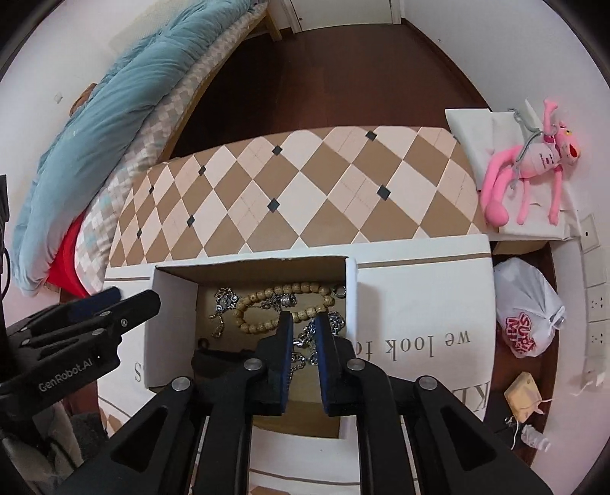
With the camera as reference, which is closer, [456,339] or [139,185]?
[456,339]

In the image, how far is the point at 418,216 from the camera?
21.0cm

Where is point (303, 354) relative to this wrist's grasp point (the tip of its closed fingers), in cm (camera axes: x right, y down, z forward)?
(-0.1, 5.0, 7.1)

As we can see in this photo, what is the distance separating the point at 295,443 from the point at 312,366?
0.285 feet

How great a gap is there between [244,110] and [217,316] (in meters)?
1.178

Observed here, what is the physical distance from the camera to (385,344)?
18.6 cm

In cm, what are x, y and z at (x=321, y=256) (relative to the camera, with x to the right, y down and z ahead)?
(1.2, -0.1, 15.0)

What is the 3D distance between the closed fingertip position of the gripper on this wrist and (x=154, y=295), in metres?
0.104

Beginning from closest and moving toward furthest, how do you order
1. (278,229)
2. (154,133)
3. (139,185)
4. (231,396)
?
(231,396) → (278,229) → (139,185) → (154,133)

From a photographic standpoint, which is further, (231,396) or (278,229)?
(278,229)

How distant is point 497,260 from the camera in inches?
20.62

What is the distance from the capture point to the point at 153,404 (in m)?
0.052

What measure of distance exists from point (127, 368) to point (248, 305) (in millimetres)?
244

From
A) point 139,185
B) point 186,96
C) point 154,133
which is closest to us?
point 139,185

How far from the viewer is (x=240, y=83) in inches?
45.10

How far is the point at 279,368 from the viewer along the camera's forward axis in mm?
80

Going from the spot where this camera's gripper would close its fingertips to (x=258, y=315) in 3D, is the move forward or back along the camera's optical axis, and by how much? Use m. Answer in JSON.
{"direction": "forward", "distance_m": 0.093}

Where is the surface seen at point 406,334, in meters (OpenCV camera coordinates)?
(0.091, 0.066, 0.184)

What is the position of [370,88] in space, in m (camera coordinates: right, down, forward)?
(0.320, -0.817, 0.872)

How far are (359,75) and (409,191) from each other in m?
1.138

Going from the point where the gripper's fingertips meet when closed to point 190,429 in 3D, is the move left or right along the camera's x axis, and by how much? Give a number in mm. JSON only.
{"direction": "left", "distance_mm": 35}

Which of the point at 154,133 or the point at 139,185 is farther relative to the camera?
the point at 154,133

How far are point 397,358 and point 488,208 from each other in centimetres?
40.6

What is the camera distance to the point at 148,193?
0.338 meters

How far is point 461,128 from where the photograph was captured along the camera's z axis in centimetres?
47.5

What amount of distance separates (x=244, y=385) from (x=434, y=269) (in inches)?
7.51

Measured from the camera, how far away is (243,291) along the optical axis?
232 mm
